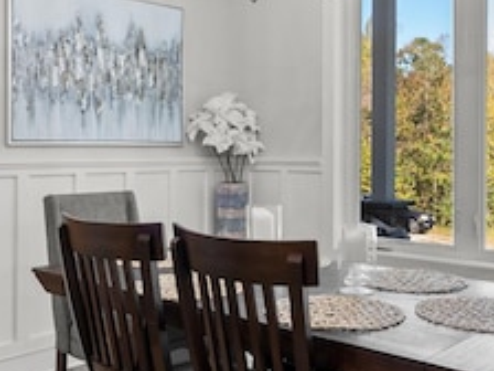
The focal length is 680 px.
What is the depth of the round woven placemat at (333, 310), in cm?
192.9
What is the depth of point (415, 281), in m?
2.414
